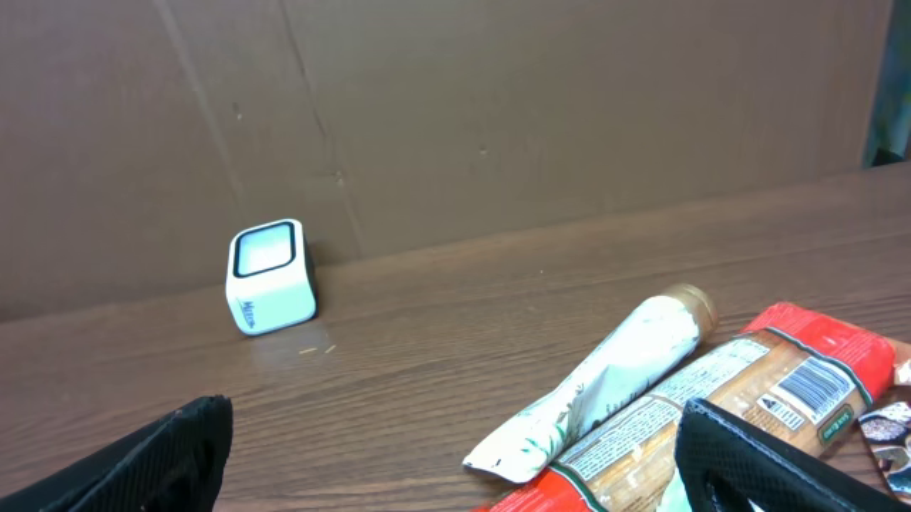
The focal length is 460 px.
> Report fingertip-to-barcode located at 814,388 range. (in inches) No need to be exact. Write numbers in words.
eleven inches
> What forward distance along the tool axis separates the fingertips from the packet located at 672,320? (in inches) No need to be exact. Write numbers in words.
eight inches
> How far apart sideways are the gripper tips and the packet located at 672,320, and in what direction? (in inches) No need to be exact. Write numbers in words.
six inches right
